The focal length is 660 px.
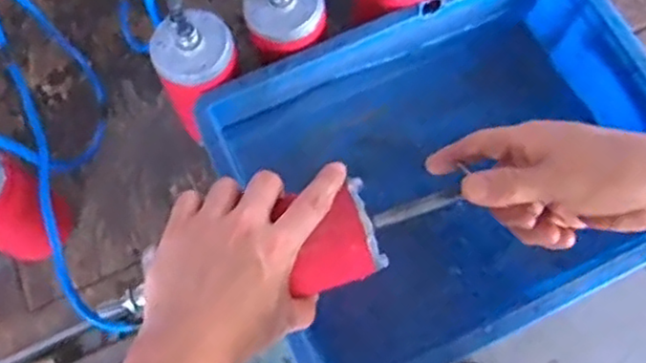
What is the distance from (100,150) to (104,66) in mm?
108

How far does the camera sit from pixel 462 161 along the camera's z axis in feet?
1.686

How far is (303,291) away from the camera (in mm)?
500

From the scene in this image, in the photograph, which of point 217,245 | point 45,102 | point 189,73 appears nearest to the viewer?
point 217,245

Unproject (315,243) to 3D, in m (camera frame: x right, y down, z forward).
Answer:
(-0.006, 0.046, 0.509)

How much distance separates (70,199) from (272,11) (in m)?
0.312

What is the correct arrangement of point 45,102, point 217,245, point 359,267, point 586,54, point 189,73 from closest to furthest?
point 217,245 → point 359,267 → point 189,73 → point 586,54 → point 45,102

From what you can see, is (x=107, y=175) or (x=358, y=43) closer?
(x=358, y=43)

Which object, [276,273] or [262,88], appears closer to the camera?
[276,273]

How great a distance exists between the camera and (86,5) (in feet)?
2.547

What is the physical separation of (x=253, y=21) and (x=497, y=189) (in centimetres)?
27.6

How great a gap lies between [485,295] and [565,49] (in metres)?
0.278

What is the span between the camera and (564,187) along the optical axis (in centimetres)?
44.6

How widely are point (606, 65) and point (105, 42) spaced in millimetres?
555

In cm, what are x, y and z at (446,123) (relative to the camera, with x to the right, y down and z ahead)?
(13.2, -6.3, 70.7)

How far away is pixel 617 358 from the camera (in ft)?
4.571

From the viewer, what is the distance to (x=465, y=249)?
2.005ft

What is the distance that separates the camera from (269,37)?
0.601 metres

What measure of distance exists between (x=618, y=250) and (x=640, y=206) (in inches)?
4.78

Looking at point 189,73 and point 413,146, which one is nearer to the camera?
point 189,73

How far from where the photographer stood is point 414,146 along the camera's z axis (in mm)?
691

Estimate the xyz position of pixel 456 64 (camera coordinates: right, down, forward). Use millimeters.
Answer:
(144, -127, 706)

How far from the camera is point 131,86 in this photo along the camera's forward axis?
758 millimetres
